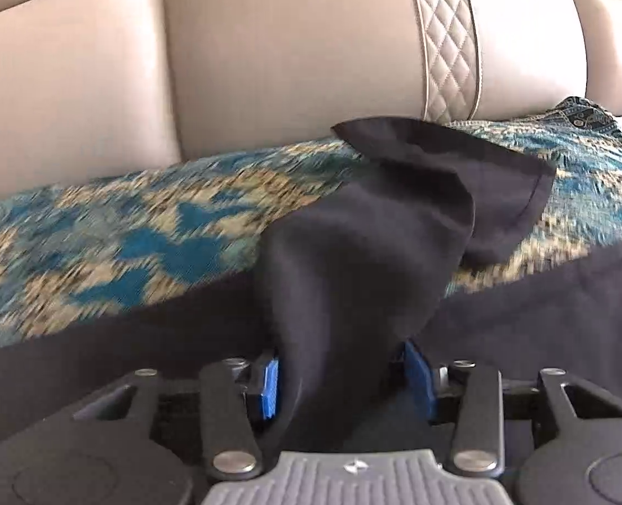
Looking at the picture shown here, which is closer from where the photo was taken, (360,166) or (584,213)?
(584,213)

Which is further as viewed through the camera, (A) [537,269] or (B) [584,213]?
(B) [584,213]

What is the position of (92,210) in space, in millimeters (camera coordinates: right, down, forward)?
(-166, -30, 277)

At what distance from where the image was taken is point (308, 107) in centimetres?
43.5

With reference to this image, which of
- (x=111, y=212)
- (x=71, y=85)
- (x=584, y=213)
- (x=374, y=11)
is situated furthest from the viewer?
(x=374, y=11)

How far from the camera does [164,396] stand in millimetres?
81

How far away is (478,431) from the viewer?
0.062 metres

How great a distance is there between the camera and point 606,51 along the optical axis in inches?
20.63

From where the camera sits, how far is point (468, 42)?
0.442m

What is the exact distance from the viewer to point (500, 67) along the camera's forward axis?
0.463 meters

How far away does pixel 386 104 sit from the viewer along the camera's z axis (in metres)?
0.449

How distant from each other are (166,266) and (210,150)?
268 mm

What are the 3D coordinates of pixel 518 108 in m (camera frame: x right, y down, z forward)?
(0.286, -0.202, 0.496)

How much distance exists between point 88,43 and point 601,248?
1.630ft

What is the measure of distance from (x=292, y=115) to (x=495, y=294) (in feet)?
1.086

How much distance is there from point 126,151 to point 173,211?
20.8cm

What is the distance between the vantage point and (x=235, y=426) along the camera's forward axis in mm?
68

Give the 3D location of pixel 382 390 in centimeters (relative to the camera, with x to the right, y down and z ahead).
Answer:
(2.2, 4.4, 12.4)

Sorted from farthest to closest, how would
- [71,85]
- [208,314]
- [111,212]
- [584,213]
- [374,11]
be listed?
[374,11]
[71,85]
[111,212]
[584,213]
[208,314]

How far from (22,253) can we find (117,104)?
0.225 metres

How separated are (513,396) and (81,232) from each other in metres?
0.260

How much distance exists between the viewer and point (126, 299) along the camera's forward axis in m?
0.184

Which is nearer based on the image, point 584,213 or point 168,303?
point 168,303
